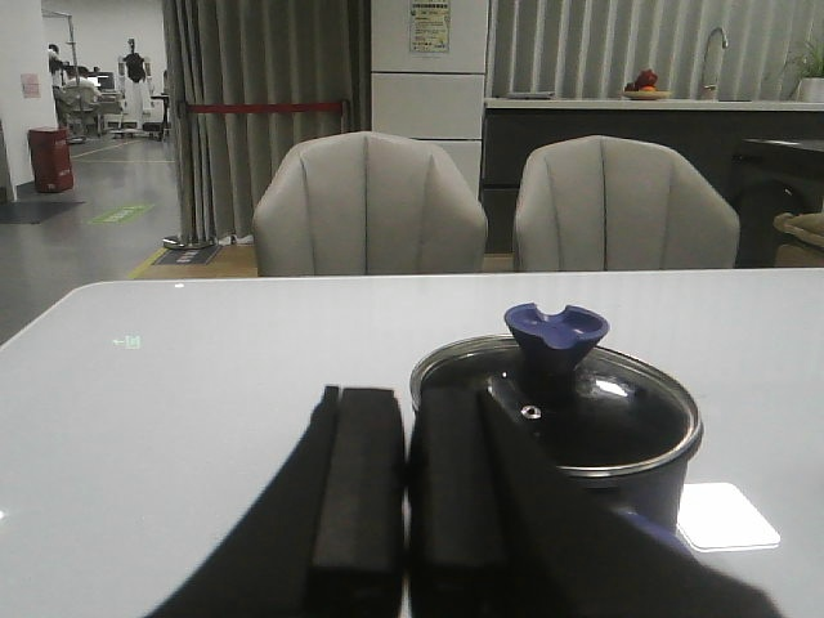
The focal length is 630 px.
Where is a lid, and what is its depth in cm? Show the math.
Position in the image: (613, 389)
Edges: (455, 342), (695, 446)
Size in the image = sqrt((695 - 455)^2 + (446 - 342)^2) = 262 px
Actual size: about 16.9 cm
Distance from the camera = focal length * actual size / size in the image = 630 * 16.9 / 262 = 40.6 cm
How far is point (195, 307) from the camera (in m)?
0.751
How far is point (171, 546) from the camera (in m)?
0.383
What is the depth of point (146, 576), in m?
0.360
